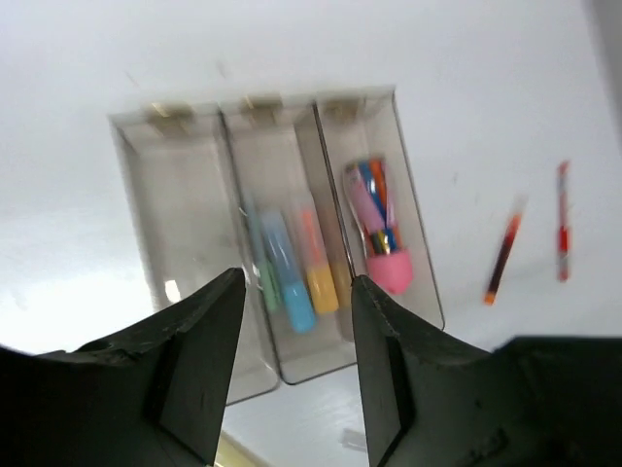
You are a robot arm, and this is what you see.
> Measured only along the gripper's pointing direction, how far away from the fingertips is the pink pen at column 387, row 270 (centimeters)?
12.0cm
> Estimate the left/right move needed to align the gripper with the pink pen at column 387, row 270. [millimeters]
76mm right
